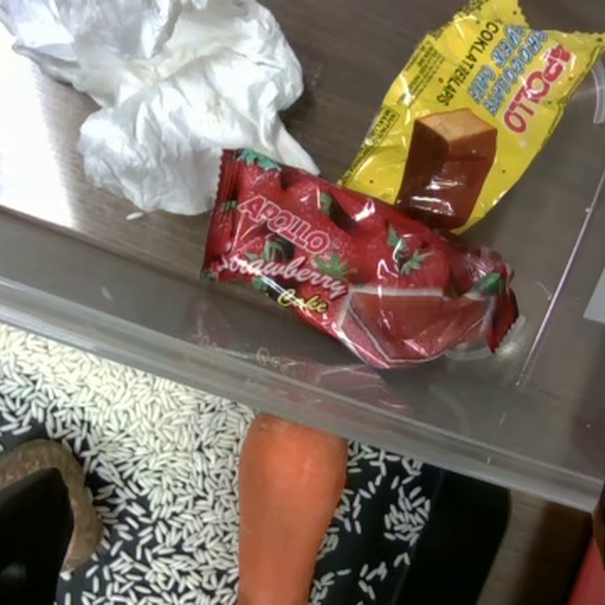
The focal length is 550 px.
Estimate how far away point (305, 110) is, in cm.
21.0
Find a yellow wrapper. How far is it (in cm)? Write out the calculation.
Pixel: (493, 74)
Edge pixels: (408, 63), (538, 151)
Size in pixels = √((538 − 408)² + (151 − 63)²) = 157 px
Actual size ≈ 5.3 cm
Distance from the camera = focal length × actual size ÷ size in pixels = 550 × 5.3 ÷ 157 = 18.6 cm
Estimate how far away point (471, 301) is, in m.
0.181
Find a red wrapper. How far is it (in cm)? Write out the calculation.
Pixel: (395, 286)
Edge pixels: (213, 210), (502, 338)
Size in pixels = √((502 − 213)² + (338 − 210)²) = 316 px
Actual size ≈ 10.7 cm
Distance from the camera = focal length × actual size ÷ size in pixels = 550 × 10.7 ÷ 316 = 18.6 cm
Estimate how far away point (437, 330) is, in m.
0.183
